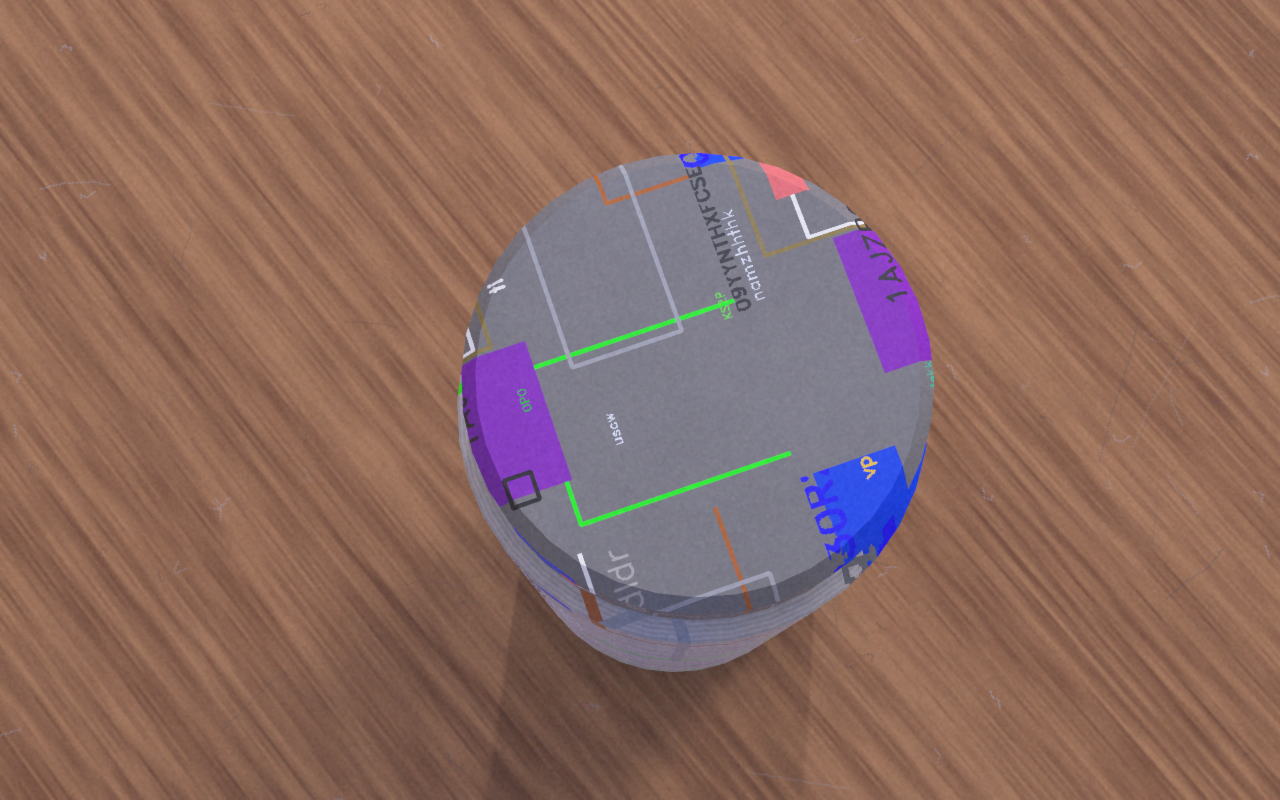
[INFO] lens-to-jar at column 694, row 405 distance (mm): 191
[INFO] the spot at pixel column 863, row 255 range from camera (mm): 195
[INFO] depth of the spot at pixel column 720, row 358 (mm): 192
[INFO] the spot at pixel column 863, row 255 distance from the jar at column 694, row 405 (mm): 29
[INFO] the spot at pixel column 633, row 106 vs the spot at pixel column 733, row 582 closest: spot at pixel column 733, row 582
[INFO] the spot at pixel column 680, row 201 distance from lens (mm): 197
[INFO] which farther the spot at pixel column 783, row 615 or the spot at pixel column 181, row 378: spot at pixel column 181, row 378
